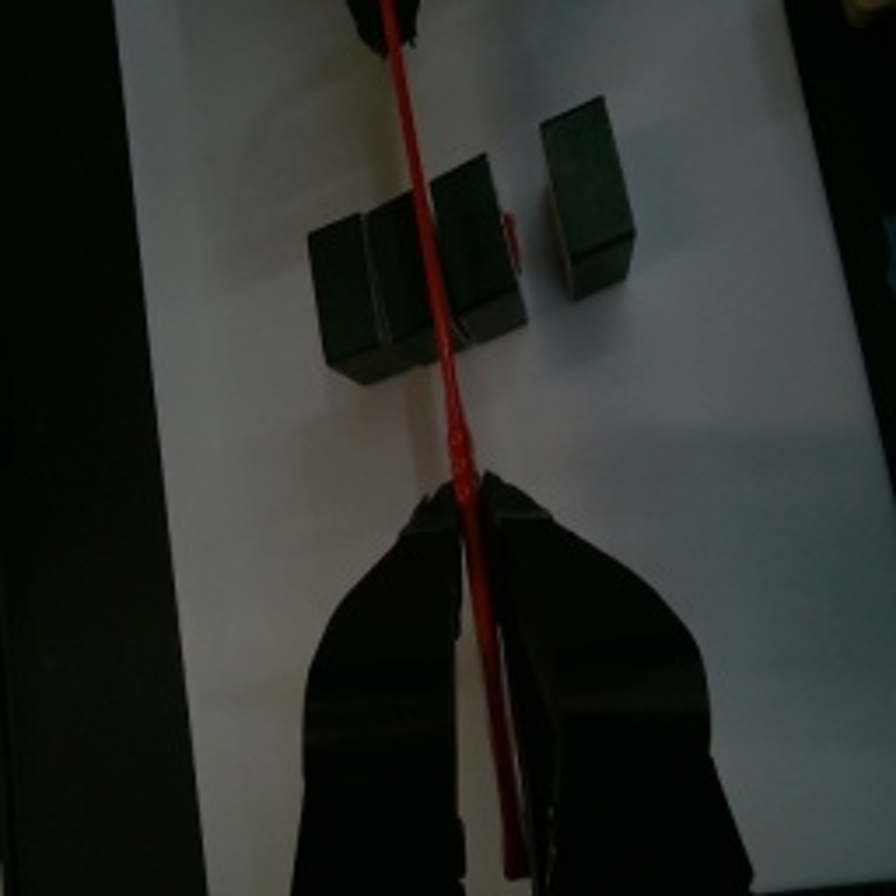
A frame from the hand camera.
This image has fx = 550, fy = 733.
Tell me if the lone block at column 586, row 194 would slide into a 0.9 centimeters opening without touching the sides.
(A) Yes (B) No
(B) No
